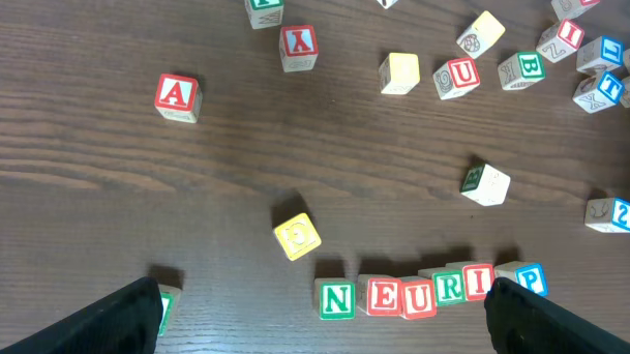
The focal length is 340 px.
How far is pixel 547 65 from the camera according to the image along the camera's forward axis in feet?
1.28

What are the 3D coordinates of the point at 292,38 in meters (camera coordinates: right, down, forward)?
(-0.021, -0.126, 0.307)

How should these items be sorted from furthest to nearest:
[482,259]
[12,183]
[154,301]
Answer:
[482,259] > [12,183] > [154,301]

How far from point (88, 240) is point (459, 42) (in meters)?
0.41

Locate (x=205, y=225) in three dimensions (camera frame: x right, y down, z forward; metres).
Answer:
(-0.096, 0.042, 0.296)

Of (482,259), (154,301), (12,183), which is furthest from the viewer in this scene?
(482,259)

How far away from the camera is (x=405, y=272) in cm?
32.0

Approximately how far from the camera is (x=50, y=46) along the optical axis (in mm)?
297

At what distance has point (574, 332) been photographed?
0.204 ft

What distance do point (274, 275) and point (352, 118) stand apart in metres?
0.17

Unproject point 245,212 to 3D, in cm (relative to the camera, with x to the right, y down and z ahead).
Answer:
(-6.2, 3.2, 30.3)

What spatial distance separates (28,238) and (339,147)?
27.2 centimetres

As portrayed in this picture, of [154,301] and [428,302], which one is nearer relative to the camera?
[154,301]

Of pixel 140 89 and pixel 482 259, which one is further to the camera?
pixel 482 259

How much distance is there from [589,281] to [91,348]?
45.2 cm

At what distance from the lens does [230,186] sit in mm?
305

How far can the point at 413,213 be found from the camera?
331 millimetres

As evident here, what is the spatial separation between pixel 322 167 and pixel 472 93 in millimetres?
190

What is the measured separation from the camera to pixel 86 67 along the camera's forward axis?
0.30 meters

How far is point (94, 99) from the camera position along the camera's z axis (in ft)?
0.97

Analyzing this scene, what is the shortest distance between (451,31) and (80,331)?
1.359 feet

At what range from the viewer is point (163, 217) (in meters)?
0.29
